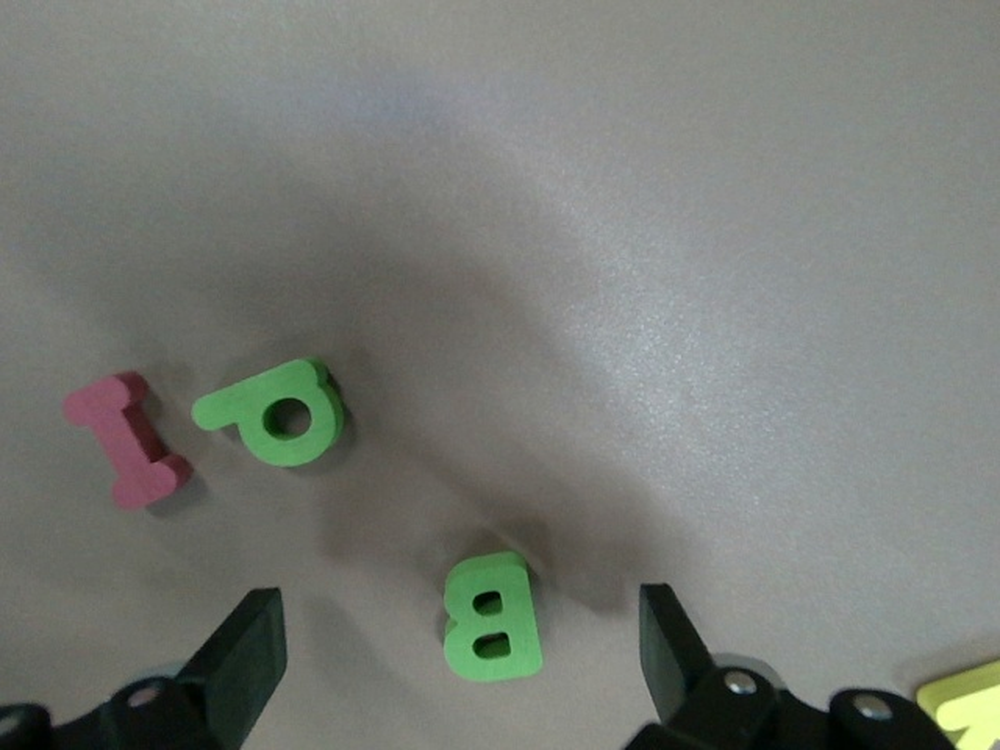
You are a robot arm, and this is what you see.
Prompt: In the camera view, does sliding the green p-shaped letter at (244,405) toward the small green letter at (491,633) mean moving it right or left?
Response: right

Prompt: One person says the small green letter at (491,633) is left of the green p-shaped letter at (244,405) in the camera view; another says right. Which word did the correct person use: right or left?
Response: right

